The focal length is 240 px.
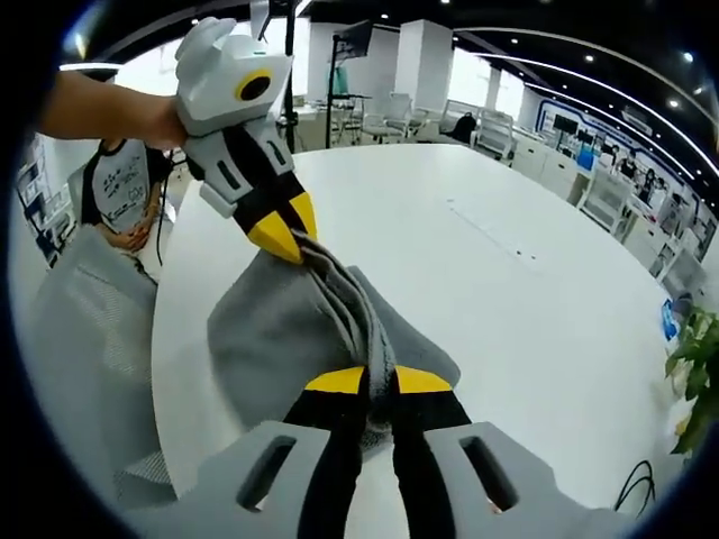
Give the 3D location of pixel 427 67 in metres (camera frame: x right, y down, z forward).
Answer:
(0.985, -3.474, 3.092)

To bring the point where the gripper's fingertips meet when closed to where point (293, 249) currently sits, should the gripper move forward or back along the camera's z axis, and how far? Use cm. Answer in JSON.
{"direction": "forward", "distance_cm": 5.0}

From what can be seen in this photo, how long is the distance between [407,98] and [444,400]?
3.65 m

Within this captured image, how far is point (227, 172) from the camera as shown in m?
0.14

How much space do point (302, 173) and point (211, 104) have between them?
50.6 centimetres

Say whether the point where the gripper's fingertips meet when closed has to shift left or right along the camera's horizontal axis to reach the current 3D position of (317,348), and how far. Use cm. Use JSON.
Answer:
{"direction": "left", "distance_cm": 5.0}

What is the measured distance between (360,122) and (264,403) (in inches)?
143.93

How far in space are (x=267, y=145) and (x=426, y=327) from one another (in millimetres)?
247

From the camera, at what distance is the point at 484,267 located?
0.34 m

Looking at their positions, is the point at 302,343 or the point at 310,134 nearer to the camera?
the point at 302,343

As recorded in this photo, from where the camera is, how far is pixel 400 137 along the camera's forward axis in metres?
3.15

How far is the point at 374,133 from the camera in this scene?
2746 millimetres

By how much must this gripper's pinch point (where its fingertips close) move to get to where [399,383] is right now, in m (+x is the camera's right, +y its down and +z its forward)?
(0.000, -0.004, -0.036)

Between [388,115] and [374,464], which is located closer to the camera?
[374,464]

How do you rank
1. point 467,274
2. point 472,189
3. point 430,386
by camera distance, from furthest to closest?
point 472,189 → point 467,274 → point 430,386

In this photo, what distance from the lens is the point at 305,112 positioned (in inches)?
73.64

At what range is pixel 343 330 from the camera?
0.14 m

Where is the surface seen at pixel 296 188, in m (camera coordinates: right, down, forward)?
(-0.065, -0.064, 0.189)

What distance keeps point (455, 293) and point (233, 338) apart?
0.27 metres

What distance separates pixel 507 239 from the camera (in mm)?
415

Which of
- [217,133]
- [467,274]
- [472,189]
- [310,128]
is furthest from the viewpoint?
[310,128]

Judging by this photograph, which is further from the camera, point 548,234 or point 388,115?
point 388,115

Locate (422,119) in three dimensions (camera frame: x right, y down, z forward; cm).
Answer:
(78.3, -220.8, 313.0)

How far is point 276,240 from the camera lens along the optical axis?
0.17 m

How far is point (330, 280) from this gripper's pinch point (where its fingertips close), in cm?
7.0

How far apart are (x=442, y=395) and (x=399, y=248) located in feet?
0.97

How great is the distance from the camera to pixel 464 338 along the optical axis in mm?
250
